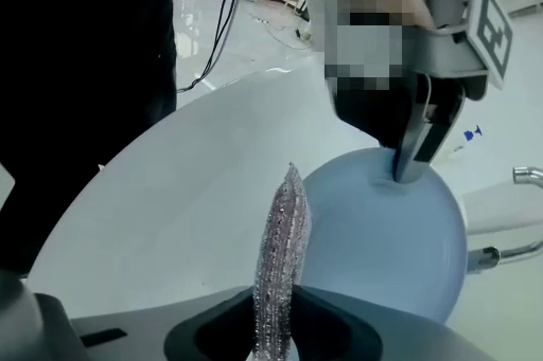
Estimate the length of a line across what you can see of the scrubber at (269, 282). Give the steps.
Actual span ≈ 2.2 cm
Edges: (254, 280), (293, 287)
Apparent span = √((293 − 254)² + (287 − 280)²) = 40 px
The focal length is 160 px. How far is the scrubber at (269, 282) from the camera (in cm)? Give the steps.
Depth = focal length × actual span / apparent span = 160 × 2.2 / 40 = 8.8 cm
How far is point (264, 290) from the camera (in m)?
0.082
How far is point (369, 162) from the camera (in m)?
0.146
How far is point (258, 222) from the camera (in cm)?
24.4
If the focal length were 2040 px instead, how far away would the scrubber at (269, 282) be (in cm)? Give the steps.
Depth = focal length × actual span / apparent span = 2040 × 2.2 / 40 = 112.2 cm
